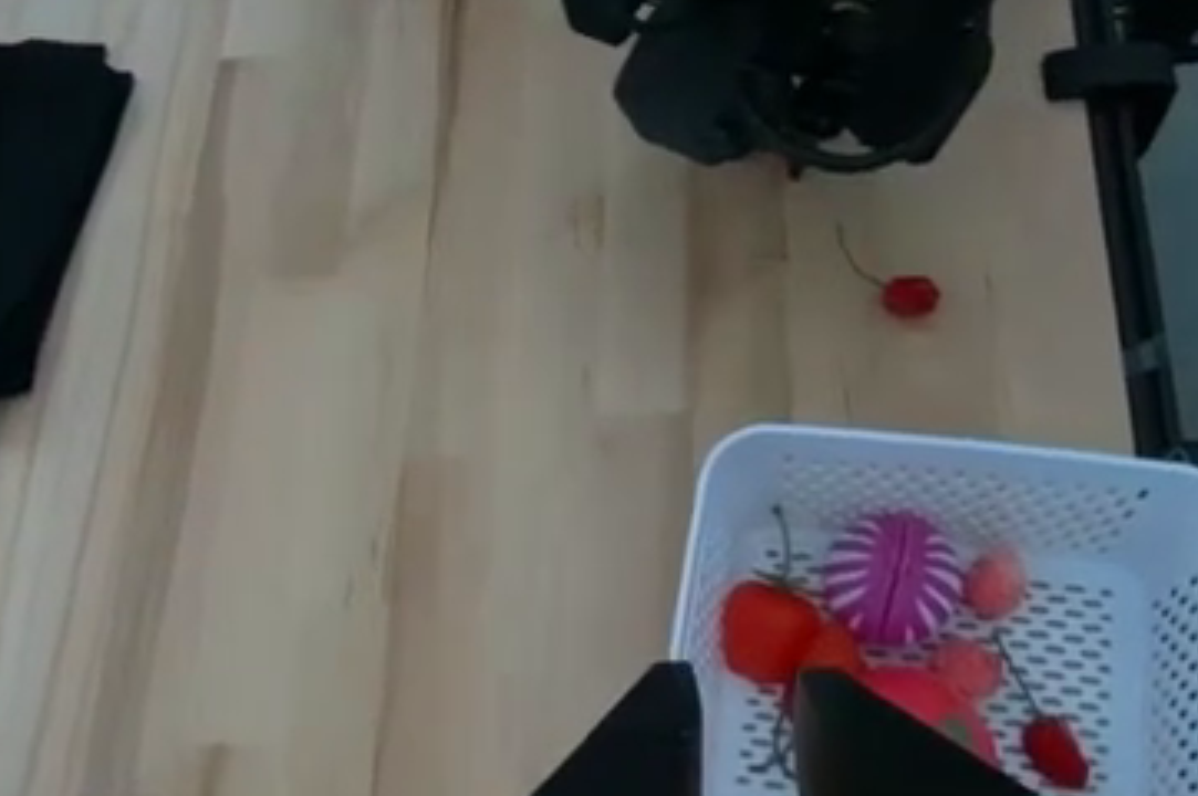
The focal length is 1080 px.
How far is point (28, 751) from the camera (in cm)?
49.7
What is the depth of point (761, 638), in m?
0.44
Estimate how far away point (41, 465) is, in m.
0.55
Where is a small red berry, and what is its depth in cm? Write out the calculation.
Position in the image: (1056, 757)
Endpoints: (1034, 717), (1073, 786)
Span in the image = sqrt((1073 - 1034)**2 + (786 - 717)**2) = 79 px
Real span ~ 3.1 cm
Depth = focal length * real span / span in the image = 1080 * 3.1 / 79 = 42.4 cm
